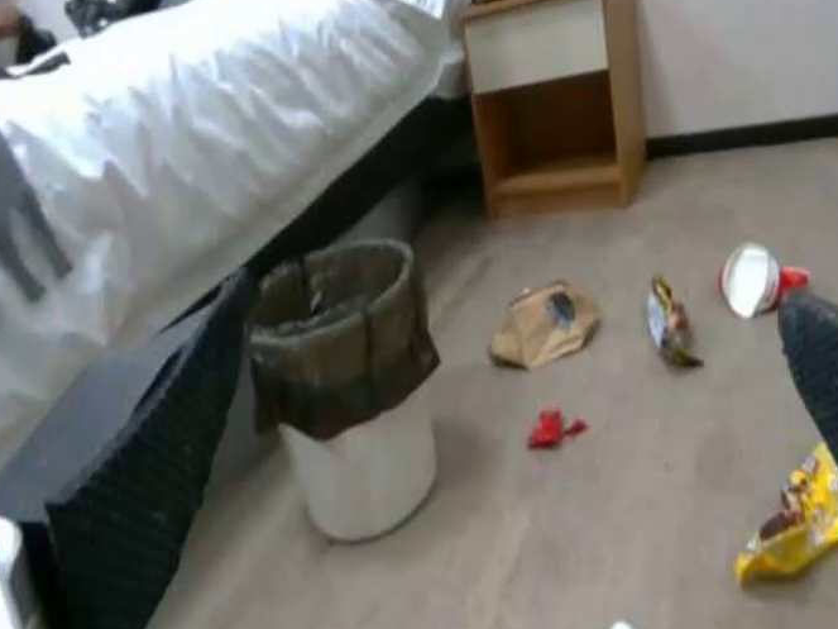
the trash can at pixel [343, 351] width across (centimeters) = 22
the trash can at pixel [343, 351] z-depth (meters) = 0.75
